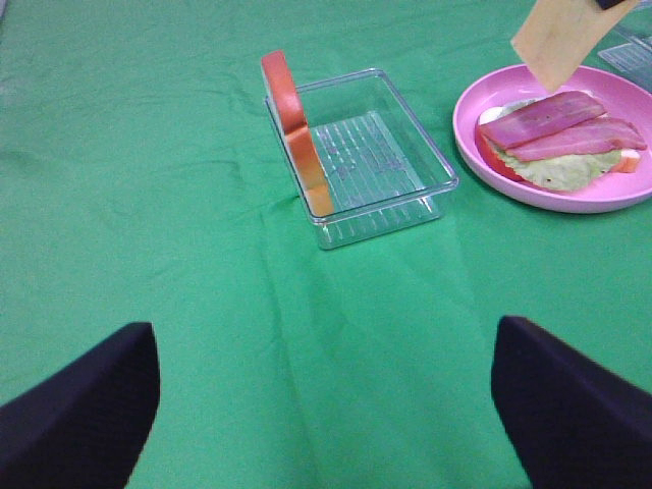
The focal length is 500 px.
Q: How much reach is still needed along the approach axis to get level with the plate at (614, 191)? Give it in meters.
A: roughly 0.341m
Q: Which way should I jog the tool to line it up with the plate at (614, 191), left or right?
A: right
